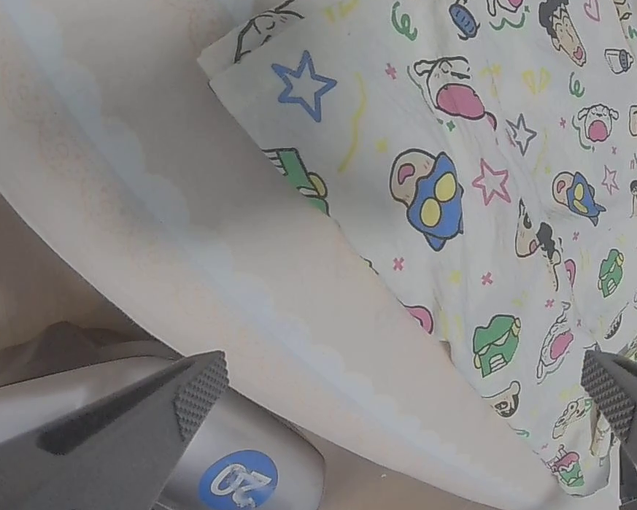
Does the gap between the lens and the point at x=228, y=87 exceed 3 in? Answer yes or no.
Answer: Yes.
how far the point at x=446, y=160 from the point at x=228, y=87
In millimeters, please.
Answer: 108 mm.
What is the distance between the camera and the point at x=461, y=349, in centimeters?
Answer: 22.7 cm.
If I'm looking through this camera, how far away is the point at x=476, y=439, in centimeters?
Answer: 27.9 cm.
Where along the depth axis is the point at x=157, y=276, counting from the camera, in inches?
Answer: 6.8 in.
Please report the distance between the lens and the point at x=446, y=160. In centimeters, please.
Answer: 17.5 cm.
